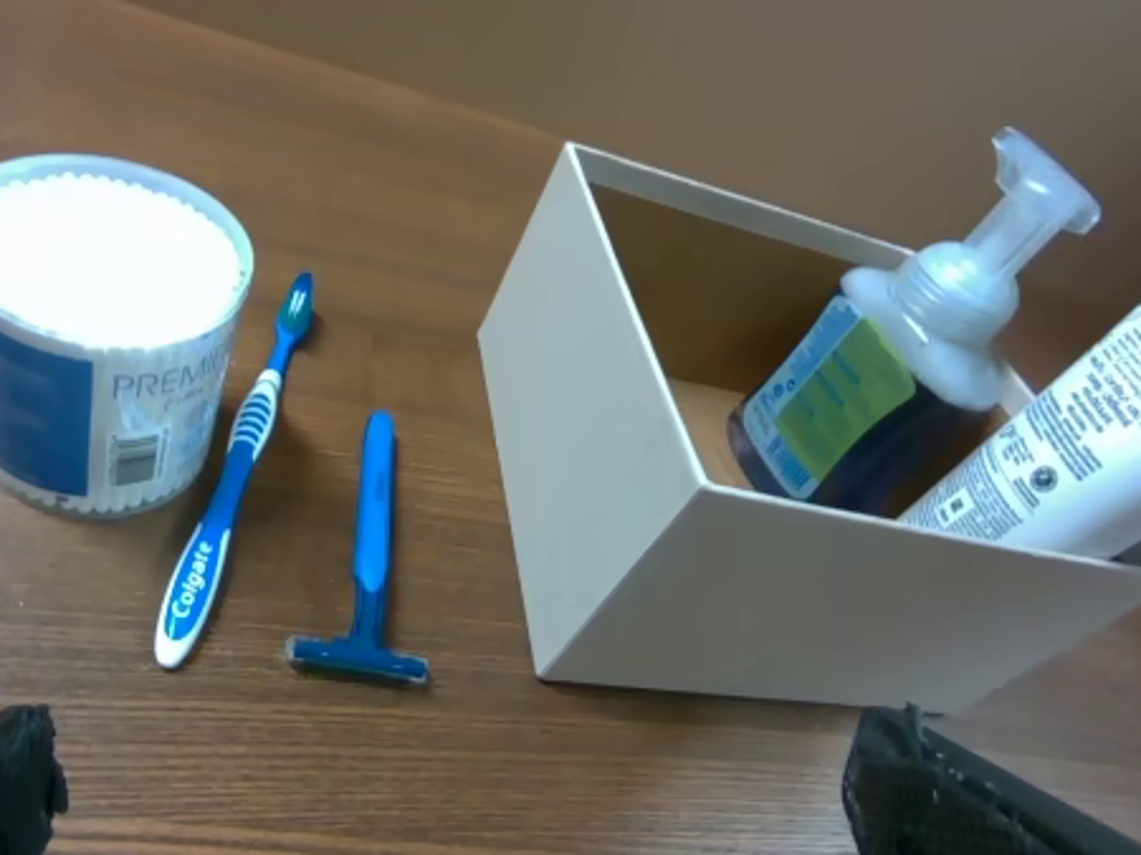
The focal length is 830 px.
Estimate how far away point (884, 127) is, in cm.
62.9
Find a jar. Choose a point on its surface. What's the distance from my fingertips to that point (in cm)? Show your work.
Where the fingertips would meet: pixel (448, 748), depth ≈ 9.5 cm
Jar: pixel (99, 342), depth ≈ 20.3 cm
Forward = object depth - fingertip depth = 20.3 - 9.5 = 10.8 cm
Right of the fingertips ≈ -8.8 cm
Down from the fingertips ≈ -6.2 cm
Distance = √(forward² + right² + down²) = √(10.8² + (-8.8)² + (-6.2)²) = 15.2 cm
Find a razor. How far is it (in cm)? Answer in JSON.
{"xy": [375, 529], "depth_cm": 28.0}
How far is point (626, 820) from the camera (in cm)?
25.0
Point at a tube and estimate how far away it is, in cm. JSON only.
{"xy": [1139, 403], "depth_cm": 23.4}
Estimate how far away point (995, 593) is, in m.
0.252
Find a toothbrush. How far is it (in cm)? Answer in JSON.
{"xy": [234, 469], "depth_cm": 27.5}
